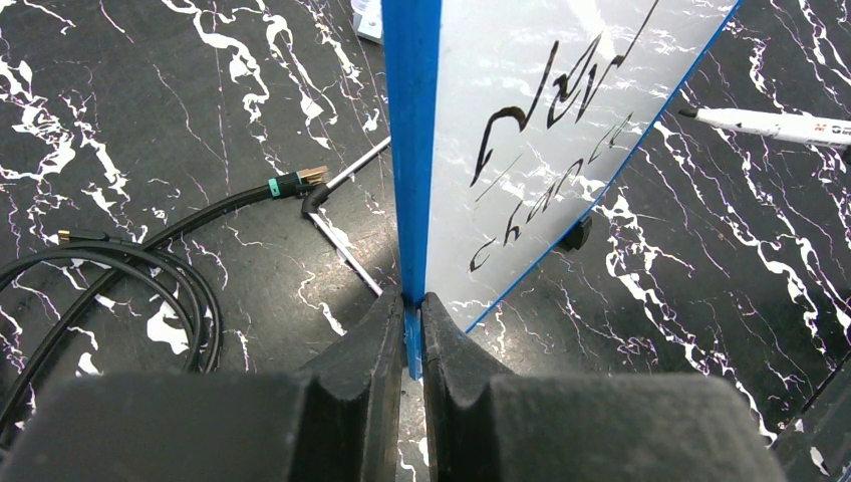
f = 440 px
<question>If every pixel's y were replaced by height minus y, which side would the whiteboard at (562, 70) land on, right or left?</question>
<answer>right</answer>
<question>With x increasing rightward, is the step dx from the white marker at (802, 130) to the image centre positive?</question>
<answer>no</answer>
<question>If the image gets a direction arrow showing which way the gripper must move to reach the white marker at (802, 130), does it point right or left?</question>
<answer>right</answer>
